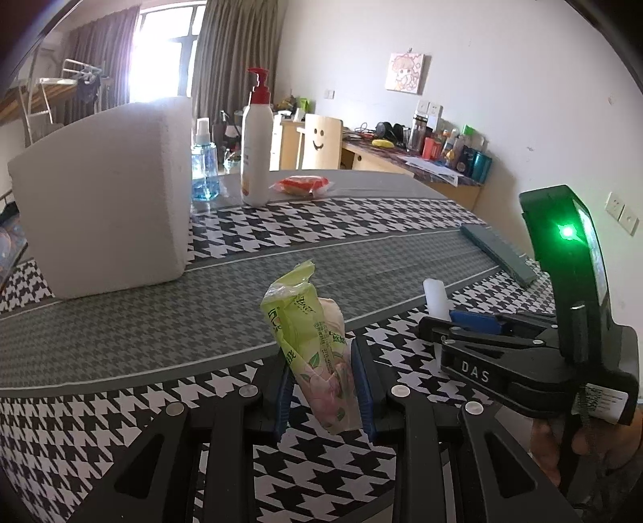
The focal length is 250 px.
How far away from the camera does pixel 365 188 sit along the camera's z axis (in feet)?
1.55

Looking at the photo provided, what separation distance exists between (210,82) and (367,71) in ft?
7.80

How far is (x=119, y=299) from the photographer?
6.78 inches

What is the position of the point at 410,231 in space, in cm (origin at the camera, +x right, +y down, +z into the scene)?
(13.1, -7.3, 35.0)

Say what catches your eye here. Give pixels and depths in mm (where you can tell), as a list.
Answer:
- red snack packet (302, 185): 371 mm
- blue spray bottle (205, 169): 312 mm
- pump bottle (255, 145): 281 mm
- big white foam block (109, 197)
- green tissue pack (314, 346): 102 mm
- houndstooth table (281, 225): 304 mm

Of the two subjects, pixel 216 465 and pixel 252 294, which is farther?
pixel 252 294

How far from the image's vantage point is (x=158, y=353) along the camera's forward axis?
0.15 metres

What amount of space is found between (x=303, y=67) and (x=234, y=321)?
10.040 ft

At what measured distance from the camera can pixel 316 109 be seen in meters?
2.05

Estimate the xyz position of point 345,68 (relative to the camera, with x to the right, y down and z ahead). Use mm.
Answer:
(189, -1790, 1521)

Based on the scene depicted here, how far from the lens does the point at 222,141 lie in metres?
2.60

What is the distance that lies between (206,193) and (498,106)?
1314mm

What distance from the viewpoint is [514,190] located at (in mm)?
851

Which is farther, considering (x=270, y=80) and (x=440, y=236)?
(x=270, y=80)

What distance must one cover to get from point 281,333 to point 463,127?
141.2cm

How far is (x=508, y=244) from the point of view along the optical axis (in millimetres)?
409

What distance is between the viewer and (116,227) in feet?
0.47

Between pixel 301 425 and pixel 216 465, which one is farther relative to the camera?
pixel 301 425
